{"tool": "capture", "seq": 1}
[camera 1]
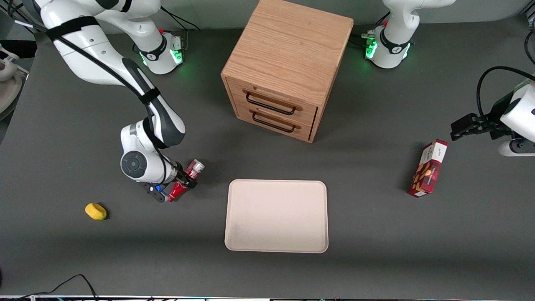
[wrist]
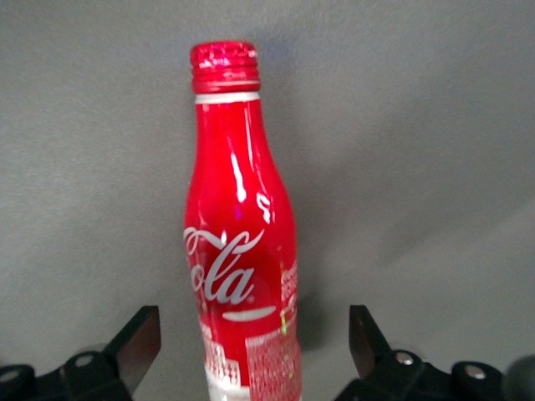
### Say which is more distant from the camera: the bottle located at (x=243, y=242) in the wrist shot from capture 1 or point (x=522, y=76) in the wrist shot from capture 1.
Point (x=522, y=76) in the wrist shot from capture 1, by depth.

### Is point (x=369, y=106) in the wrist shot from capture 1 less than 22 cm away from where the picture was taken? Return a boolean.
True

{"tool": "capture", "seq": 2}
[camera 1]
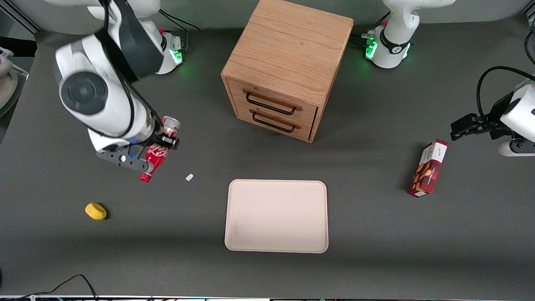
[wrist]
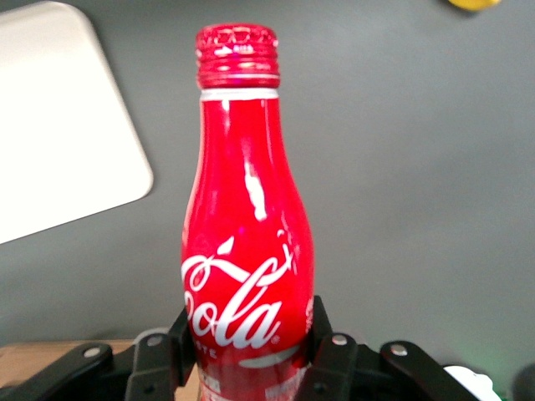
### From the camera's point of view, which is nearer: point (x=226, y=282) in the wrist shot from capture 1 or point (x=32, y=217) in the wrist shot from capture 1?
Point (x=226, y=282) in the wrist shot from capture 1 is nearer.

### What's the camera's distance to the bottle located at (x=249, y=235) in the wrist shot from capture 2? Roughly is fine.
10 cm or so.

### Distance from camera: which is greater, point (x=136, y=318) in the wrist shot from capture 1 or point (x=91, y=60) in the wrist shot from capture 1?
Point (x=91, y=60) in the wrist shot from capture 1 is more distant.

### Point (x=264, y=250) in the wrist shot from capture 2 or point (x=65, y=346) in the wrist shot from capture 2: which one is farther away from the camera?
Point (x=65, y=346) in the wrist shot from capture 2 is more distant.

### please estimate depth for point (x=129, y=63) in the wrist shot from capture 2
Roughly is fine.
Close to 44 cm.

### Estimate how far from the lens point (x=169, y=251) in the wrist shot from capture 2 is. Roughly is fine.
Roughly 51 cm from the viewpoint.

